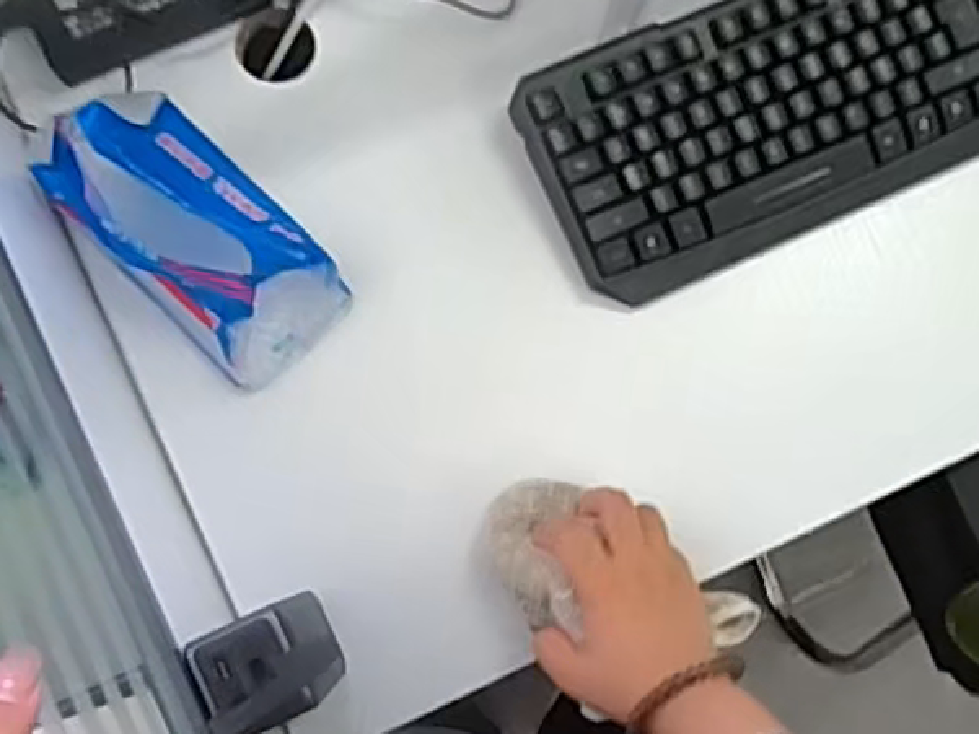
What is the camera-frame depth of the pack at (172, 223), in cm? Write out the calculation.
Edges: (65, 113), (309, 352)
True size across the line of sight ≈ 19.9 cm
Size in the image = √((309 - 65)² + (352 - 113)²) = 342 px
Focal length ≈ 1020 px
Depth = focal length · true size / size in the image = 1020 · 19.9 / 342 = 59.4 cm
